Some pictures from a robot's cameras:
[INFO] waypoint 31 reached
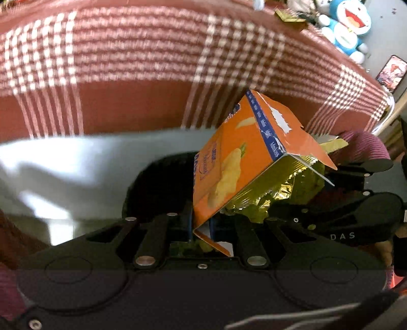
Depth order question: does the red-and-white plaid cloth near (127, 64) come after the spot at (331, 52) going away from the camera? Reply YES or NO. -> NO
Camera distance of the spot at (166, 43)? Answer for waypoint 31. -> About 147 mm from the camera.
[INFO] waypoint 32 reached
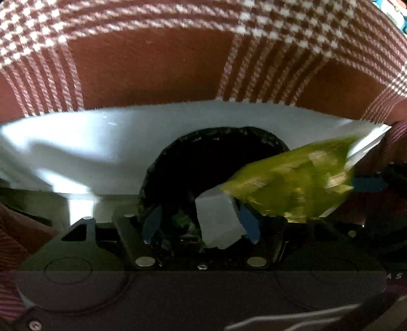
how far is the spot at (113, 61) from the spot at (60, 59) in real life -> About 47 mm, straight-line.
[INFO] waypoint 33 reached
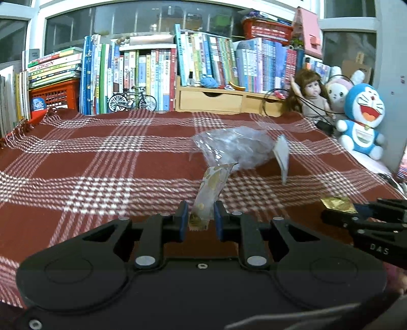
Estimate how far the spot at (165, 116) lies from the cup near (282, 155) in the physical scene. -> About 383 mm, straight-line.
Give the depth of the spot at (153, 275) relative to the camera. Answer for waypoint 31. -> 51 mm or so.
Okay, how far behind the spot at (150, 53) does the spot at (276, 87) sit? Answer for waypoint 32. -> 40 mm farther.
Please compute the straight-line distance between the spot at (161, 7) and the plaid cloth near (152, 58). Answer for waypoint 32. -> I'd say 44 mm.
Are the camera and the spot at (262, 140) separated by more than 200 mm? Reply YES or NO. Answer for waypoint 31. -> NO
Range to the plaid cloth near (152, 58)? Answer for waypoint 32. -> Estimated at 126 mm.
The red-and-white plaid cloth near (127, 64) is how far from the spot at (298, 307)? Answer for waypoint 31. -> Around 202 mm.
